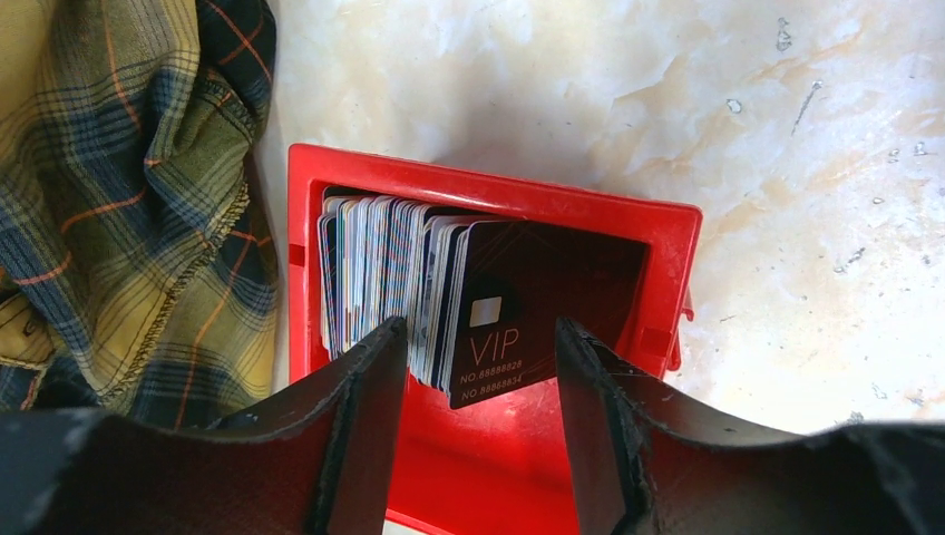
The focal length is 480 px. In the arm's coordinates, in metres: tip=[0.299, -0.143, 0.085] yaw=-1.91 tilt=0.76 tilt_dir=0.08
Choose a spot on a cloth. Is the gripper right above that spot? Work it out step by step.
Cloth: at (139, 255)
Going straight down, the gripper lands at: (480, 330)
Offset right in the image ≈ -0.172 m
Offset up in the image ≈ 0.012 m
Image right, in the arm's axes = (cos(yaw), sin(yaw)) = (cos(-1.91), sin(-1.91)) = (-0.333, -0.943)
Image up, in the arm's axes = (-sin(yaw), cos(yaw)) = (0.943, -0.333)
Move = offset right × image right + offset up × image up = -0.172 × (-0.333, -0.943) + 0.012 × (0.943, -0.333) = (0.069, 0.158) m
Target = tip + move = (0.299, -0.143) + (0.069, 0.158) = (0.368, 0.015) m
Length of the move = √(0.069² + 0.158²) = 0.172 m
Lined up (within 0.02 m)? 0.172 ≥ 0.02, so no
